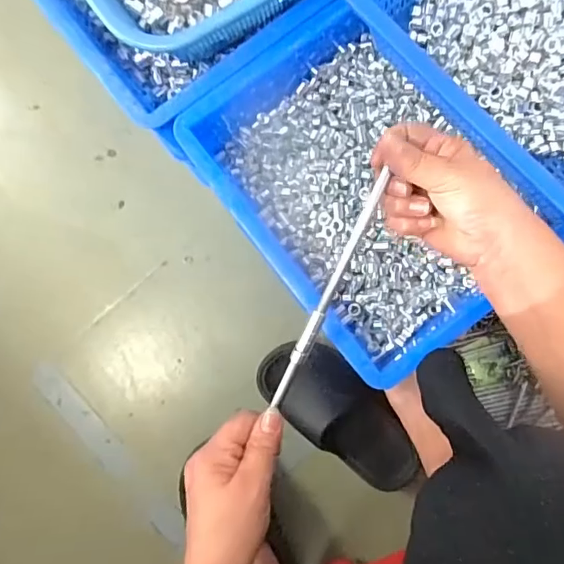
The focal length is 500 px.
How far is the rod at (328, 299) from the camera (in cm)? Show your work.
Edges: (388, 172), (272, 409)
Real size ~ 19.5 cm
Size in pixels = sqrt((388 - 272)**2 + (409 - 172)**2) = 264 px
Distance from the camera = focal length * real size / size in pixels = 500 * 19.5 / 264 = 36.9 cm
